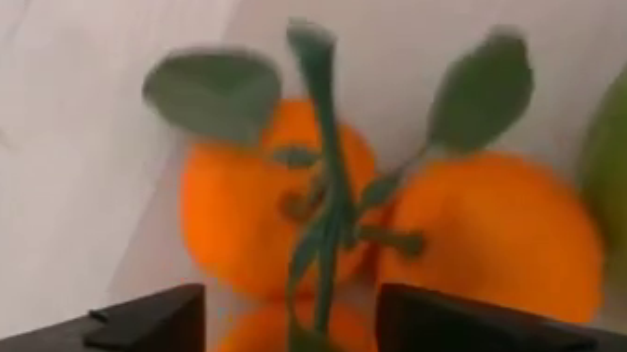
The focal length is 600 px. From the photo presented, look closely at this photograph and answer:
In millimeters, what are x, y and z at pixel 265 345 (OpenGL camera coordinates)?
(-10, -34, -120)

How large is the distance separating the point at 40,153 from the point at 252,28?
0.202ft

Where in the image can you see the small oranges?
[384, 278]

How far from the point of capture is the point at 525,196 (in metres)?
0.116

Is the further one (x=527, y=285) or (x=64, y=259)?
(x=64, y=259)

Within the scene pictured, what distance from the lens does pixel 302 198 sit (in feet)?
0.398

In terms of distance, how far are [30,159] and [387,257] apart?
0.299 ft

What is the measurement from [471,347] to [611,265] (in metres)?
0.061

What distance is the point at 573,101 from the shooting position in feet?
0.493

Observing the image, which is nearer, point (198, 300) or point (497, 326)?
point (497, 326)

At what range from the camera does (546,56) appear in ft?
0.500

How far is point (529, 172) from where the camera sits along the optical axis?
0.121m

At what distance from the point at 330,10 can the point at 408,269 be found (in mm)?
70

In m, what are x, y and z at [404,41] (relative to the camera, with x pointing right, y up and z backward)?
(0.021, 0.032, -0.152)

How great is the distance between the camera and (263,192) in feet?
0.399

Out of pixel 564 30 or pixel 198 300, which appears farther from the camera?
pixel 564 30

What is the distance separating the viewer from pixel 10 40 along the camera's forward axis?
150 mm

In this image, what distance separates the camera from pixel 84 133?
0.146m
